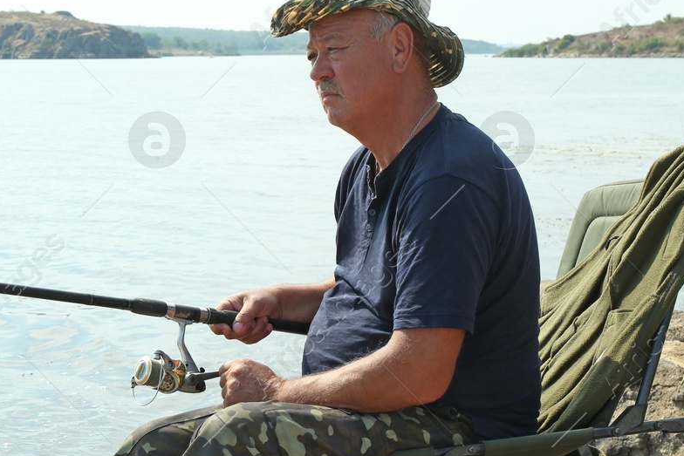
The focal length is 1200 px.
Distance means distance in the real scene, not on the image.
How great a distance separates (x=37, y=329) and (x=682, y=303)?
566cm

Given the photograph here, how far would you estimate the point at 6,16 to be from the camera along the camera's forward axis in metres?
43.9

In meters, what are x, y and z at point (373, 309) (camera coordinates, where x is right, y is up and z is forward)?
(0.09, -0.23, 3.32)

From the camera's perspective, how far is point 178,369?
139 inches

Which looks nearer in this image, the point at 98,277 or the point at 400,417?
the point at 400,417

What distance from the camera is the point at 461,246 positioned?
10.1 feet

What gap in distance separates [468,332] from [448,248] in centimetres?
24

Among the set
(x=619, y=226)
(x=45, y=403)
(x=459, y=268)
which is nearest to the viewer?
(x=459, y=268)

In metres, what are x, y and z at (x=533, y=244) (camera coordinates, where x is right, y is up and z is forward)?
(0.53, -0.05, 3.35)

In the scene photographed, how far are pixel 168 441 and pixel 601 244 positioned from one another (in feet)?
5.55

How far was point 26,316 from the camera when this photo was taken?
10993mm

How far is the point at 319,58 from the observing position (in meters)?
3.45

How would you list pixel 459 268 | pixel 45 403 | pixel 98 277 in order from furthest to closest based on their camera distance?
pixel 98 277
pixel 45 403
pixel 459 268

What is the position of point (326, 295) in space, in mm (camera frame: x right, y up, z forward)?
(-46, -201, 3563)

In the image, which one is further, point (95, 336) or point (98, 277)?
point (98, 277)

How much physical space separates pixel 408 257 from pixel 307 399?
0.46 m

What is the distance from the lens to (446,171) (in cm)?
316

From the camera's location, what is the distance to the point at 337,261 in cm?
362

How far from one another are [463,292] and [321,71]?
81 cm

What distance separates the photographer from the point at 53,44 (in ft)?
165

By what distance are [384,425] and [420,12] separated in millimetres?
1204

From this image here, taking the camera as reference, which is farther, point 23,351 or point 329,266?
point 329,266

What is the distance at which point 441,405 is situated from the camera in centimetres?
329
